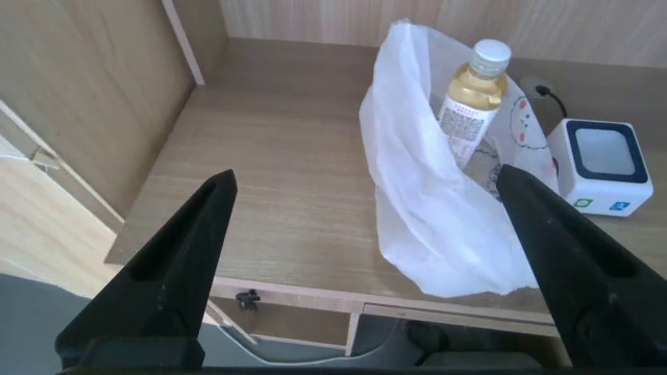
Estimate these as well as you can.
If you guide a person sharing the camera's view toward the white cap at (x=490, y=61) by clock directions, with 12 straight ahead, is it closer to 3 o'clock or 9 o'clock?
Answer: 3 o'clock
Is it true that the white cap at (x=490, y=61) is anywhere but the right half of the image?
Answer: no
